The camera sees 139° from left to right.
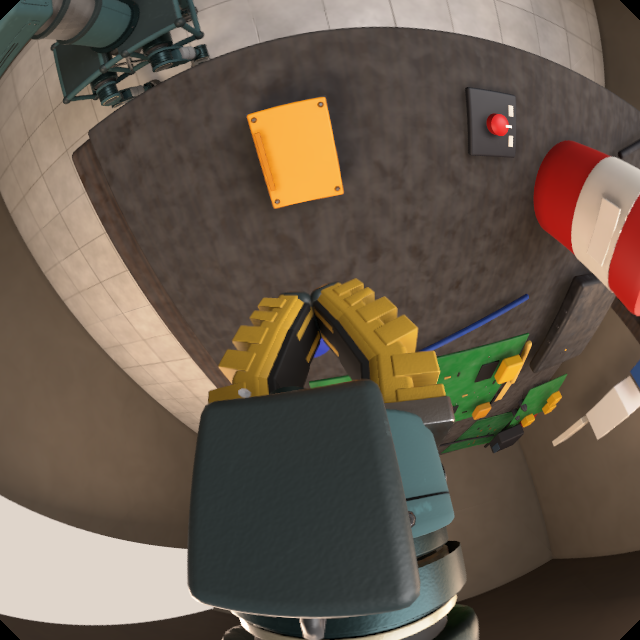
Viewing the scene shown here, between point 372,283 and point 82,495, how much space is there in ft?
8.326

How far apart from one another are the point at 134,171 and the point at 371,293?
572 mm

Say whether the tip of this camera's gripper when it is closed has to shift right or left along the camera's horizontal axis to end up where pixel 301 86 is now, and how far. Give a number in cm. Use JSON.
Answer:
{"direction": "left", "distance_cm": 3.0}

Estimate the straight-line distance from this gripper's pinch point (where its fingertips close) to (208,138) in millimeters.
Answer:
466

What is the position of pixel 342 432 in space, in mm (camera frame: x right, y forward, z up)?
(3, 34, -16)

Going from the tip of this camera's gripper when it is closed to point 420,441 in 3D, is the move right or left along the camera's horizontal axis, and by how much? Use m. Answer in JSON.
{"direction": "right", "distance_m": 0.027}

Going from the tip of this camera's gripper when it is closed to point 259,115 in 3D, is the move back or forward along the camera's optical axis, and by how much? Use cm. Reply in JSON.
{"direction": "forward", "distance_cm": 18.6}

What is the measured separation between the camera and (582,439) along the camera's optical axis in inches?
57.42

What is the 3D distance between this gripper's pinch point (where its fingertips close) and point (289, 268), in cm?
48.5

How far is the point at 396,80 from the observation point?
320 millimetres

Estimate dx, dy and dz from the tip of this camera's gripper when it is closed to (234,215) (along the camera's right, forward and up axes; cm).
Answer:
(-17.4, 36.4, 21.6)

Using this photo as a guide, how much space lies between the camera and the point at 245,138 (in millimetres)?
389

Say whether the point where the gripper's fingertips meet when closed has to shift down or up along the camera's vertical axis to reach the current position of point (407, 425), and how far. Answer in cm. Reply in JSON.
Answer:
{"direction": "down", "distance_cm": 2.5}

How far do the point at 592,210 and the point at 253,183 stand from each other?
69.2 cm

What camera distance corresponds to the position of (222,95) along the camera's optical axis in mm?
324

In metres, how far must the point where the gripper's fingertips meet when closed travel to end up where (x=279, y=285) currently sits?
0.512

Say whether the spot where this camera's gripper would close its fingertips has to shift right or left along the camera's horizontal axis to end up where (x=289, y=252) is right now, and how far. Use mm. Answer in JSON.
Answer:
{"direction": "left", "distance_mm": 66}

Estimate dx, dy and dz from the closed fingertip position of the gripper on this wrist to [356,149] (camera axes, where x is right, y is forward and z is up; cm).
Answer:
(6.9, 28.8, 31.9)

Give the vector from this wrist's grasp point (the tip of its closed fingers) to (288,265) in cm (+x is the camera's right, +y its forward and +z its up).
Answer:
(-7.0, 45.9, 12.6)

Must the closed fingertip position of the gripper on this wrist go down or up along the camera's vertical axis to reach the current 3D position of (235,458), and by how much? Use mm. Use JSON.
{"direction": "down", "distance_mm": 19}
